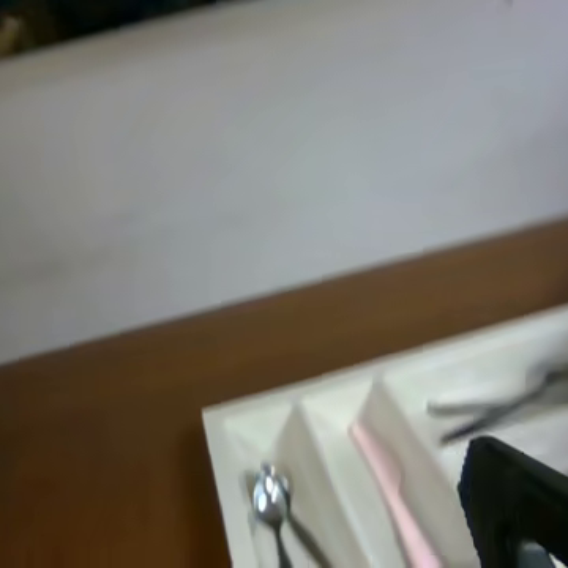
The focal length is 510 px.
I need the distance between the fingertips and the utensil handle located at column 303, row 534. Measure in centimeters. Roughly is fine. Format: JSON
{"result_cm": 37}

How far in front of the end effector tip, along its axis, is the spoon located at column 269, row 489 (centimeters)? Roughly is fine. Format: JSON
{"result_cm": 25}

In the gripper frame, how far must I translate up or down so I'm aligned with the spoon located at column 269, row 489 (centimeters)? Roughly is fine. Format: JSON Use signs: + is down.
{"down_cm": 28}

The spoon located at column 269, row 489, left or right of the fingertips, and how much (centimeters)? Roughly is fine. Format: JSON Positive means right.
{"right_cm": 4}

